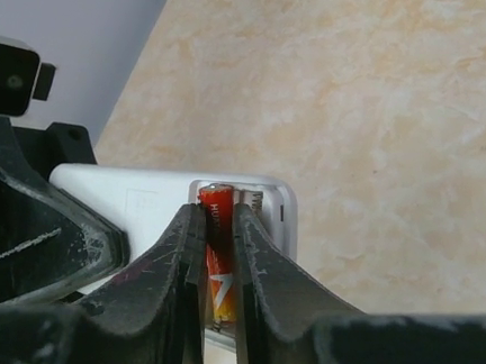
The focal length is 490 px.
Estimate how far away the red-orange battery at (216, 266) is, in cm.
14.8
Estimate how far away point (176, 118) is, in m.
0.690
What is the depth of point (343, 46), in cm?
58.1
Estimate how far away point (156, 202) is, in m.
0.172
